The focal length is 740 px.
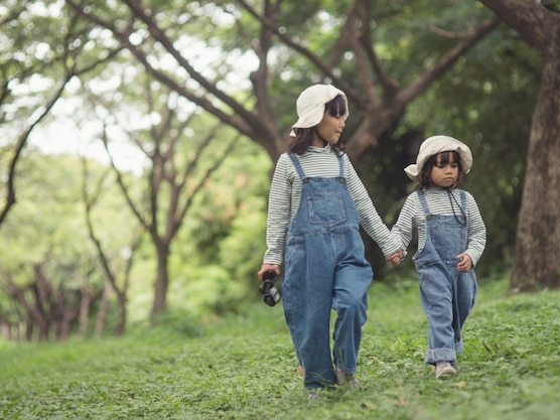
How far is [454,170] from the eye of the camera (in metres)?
5.19

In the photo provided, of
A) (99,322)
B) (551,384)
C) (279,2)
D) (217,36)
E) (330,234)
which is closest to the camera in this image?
(551,384)

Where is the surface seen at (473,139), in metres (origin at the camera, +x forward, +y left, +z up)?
(16.14, -4.24, 1.54)

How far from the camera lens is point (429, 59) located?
706 inches

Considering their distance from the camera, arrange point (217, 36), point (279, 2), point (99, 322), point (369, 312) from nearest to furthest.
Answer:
point (369, 312)
point (279, 2)
point (217, 36)
point (99, 322)

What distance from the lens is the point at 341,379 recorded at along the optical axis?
481cm

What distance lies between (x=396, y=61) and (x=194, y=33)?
4.86 metres

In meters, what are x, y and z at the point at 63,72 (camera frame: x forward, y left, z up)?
(15.39, 4.50, 2.87)

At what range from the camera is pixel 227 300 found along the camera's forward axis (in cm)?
3143

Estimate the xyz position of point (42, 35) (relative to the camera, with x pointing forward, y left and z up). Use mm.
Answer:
(14848, 4762, 3498)

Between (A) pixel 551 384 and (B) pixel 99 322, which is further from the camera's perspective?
(B) pixel 99 322

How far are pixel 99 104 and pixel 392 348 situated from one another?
50.2 ft

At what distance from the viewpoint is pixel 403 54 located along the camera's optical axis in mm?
18566

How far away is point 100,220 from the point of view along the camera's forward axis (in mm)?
31375

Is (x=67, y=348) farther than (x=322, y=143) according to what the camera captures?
Yes

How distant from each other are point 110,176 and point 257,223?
952cm

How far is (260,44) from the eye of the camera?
13619 mm

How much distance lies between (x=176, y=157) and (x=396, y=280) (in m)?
15.9

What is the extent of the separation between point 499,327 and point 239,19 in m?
10.4

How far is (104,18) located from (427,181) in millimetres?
11652

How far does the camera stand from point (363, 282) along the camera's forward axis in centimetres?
473

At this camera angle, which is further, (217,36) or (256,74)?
(217,36)

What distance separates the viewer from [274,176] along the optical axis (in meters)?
4.88
